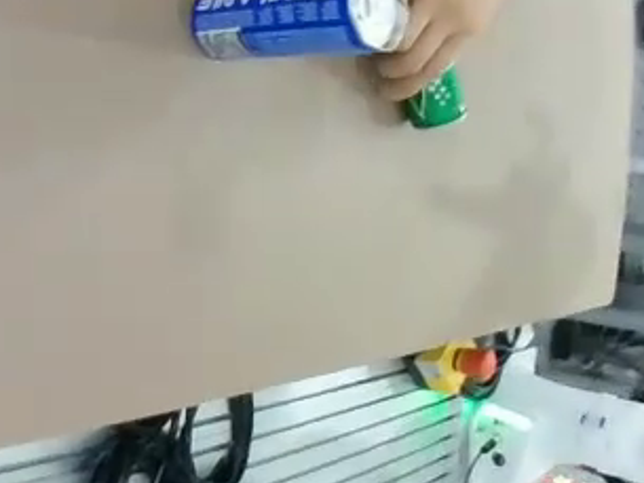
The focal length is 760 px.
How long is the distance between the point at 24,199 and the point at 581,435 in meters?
0.912

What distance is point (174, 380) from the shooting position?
495mm

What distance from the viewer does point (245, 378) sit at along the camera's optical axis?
1.797ft

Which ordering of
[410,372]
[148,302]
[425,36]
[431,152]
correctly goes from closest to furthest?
1. [148,302]
2. [425,36]
3. [431,152]
4. [410,372]

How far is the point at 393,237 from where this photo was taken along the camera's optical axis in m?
0.669

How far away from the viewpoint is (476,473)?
113.0 cm

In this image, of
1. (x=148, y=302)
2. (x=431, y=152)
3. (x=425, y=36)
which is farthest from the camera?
(x=431, y=152)

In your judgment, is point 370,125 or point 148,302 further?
point 370,125

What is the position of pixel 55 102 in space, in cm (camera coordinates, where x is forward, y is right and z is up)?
(40.5, -14.7, 8.0)

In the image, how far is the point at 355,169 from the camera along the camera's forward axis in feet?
2.019

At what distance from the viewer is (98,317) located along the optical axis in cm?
44.3

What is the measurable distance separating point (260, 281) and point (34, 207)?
0.628 ft

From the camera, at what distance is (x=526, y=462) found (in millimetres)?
1099

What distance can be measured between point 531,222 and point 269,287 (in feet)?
1.443

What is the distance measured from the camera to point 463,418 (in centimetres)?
110.8

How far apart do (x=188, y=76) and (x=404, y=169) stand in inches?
9.94

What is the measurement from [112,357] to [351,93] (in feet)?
0.925

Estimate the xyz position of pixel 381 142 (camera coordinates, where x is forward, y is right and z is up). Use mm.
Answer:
(635, 50, 83)

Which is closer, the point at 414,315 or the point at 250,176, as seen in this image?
the point at 250,176

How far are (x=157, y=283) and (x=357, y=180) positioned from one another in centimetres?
21.1

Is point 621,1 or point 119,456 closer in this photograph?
point 119,456

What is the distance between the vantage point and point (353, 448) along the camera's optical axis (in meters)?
0.905

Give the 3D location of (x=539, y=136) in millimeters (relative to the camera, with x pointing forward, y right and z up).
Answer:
(872, 256, 127)
